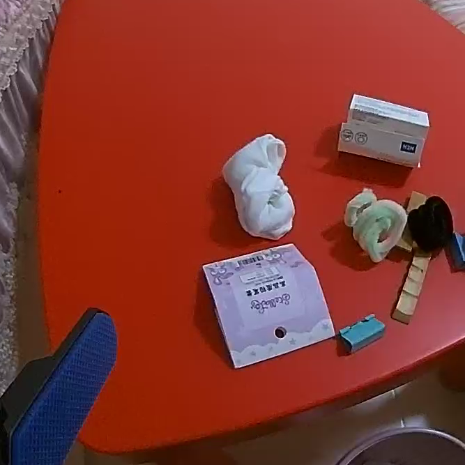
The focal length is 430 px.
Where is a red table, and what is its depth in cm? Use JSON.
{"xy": [178, 59], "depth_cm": 44.2}
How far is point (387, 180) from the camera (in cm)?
33.9
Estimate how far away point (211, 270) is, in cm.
26.9
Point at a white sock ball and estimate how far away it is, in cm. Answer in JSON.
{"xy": [260, 195], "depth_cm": 27.7}
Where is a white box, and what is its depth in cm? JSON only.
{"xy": [384, 139], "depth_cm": 32.0}
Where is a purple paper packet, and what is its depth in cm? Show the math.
Location: (267, 311)
Opposite edges: (217, 318), (320, 287)
Size in pixels = sqrt((320 - 217)**2 + (318 - 287)**2) = 108 px
True size ~ 6.4 cm
Distance from the camera = focal length * true size / size in pixels = 430 * 6.4 / 108 = 25.5 cm
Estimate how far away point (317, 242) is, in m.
0.30
